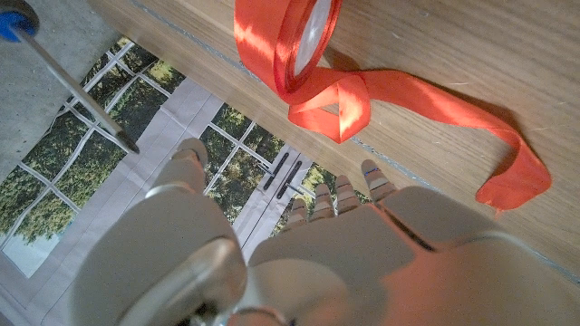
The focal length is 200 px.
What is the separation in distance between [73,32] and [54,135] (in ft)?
0.983

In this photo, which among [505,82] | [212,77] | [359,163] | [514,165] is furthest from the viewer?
[212,77]

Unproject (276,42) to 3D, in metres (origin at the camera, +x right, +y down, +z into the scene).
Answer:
(-0.005, -0.071, 0.124)

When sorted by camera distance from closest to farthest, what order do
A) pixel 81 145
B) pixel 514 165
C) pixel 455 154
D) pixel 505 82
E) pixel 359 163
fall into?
pixel 505 82
pixel 514 165
pixel 455 154
pixel 359 163
pixel 81 145

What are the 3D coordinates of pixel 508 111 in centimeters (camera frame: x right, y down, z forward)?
(18.1, -4.2, 16.4)

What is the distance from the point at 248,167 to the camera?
60.2 cm

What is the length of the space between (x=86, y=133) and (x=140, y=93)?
191mm

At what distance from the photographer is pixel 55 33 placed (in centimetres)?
59.6

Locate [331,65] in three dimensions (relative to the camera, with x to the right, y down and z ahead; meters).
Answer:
(0.053, -0.110, 0.235)

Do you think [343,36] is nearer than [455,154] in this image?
Yes

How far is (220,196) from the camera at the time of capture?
1.908 feet

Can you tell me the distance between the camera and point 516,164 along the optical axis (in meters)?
0.170

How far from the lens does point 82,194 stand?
0.587 meters

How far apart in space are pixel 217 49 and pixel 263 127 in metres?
0.271

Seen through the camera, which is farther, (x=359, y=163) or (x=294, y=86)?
(x=359, y=163)

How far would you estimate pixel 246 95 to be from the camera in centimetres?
47.9

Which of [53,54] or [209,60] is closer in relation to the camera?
[209,60]

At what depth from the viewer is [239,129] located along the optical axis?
2.069 feet

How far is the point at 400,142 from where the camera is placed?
11.10 inches

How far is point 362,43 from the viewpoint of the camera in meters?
0.188

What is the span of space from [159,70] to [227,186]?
42.7 cm

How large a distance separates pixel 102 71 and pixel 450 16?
2.971 ft

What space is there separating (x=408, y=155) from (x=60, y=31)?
97.3cm
